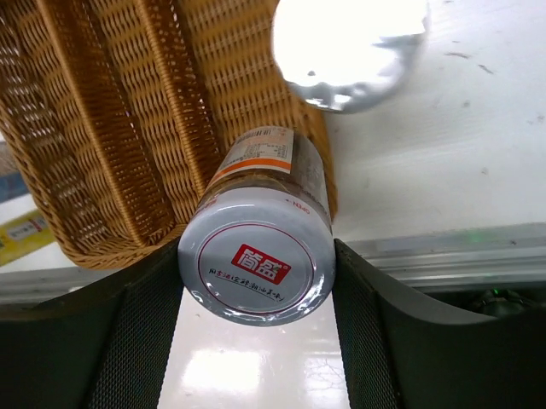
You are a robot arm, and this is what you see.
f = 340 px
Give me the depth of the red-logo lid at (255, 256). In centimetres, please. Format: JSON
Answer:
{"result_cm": 11.9}
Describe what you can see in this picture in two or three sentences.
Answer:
A jar with a pale lid and a red logo is between two black gripper fingers. Behind it are a brown woven basket with raised ridges and a shiny round silver object on a white surface. A metallic strip runs along the edge of that surface.
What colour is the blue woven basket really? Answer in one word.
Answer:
Brown
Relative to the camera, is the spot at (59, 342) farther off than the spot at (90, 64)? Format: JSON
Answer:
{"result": false}
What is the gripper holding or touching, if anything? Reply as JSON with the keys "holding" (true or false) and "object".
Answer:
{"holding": true, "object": "jar with a pale lid and a red logo"}
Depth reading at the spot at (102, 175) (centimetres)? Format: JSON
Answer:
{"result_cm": 36.2}
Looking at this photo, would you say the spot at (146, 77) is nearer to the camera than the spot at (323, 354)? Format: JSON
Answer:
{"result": true}
